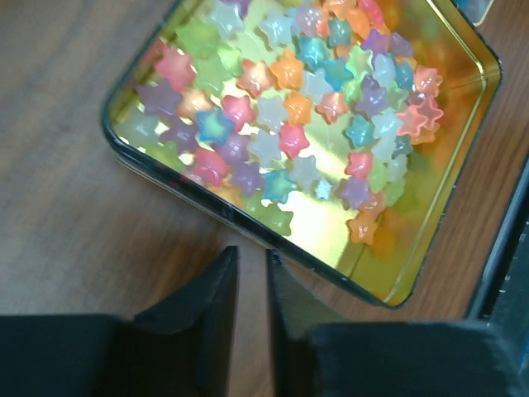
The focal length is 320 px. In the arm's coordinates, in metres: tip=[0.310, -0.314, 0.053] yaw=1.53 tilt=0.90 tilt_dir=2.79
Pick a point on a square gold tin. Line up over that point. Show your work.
Square gold tin: pixel (450, 149)
Where the gripper would land: (228, 243)
Error right in the image ~ 0.136 m
Error up in the image ~ 0.059 m
Image right, in the arm's axes = (cos(yaw), sin(yaw)) = (cos(1.53), sin(1.53)) = (0.041, 0.999)
Image up, in the arm's axes = (-sin(yaw), cos(yaw)) = (-0.999, 0.041)
Move = error right * image right + error up * image up = 0.136 * (0.041, 0.999) + 0.059 * (-0.999, 0.041) = (-0.053, 0.138) m
New position = tip + move = (0.310, -0.314) + (-0.053, 0.138) = (0.257, -0.176) m
Length of the move = sqrt((-0.053)**2 + 0.138**2) = 0.148 m
Already lined up (within 0.02 m)? 0.148 >= 0.02, so no
